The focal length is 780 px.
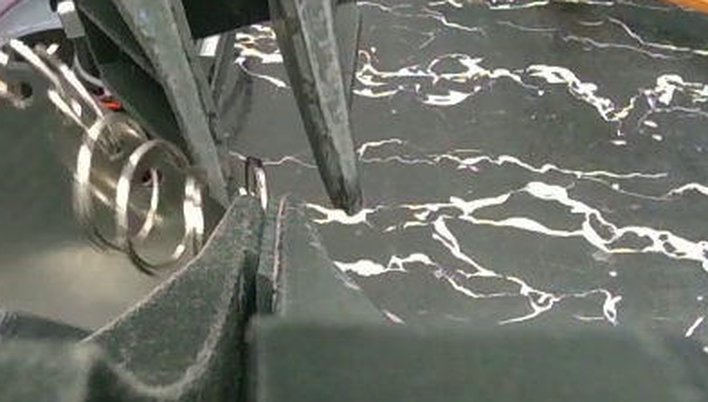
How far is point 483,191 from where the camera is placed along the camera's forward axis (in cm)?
42.1

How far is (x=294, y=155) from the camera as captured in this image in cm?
43.3

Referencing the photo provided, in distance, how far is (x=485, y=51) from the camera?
1.672 feet

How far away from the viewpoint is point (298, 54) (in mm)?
159

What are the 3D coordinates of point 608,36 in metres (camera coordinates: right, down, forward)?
(0.170, -0.111, 0.526)

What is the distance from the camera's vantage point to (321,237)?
1.293 ft

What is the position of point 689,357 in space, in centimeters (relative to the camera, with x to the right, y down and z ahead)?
(1.5, 0.7, 3.6)

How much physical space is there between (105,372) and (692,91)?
506mm

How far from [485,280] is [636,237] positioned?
85 mm

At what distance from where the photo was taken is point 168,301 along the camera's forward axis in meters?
0.092

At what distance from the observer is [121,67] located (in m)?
0.190

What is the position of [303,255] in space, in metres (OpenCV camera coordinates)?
(-0.007, 0.007, 0.110)

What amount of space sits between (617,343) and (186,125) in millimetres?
130

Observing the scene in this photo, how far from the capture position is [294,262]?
0.346 ft

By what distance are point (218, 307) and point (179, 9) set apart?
0.089 m

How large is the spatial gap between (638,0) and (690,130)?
141mm

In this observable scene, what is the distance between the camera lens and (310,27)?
0.157 m

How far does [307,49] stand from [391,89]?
0.323m
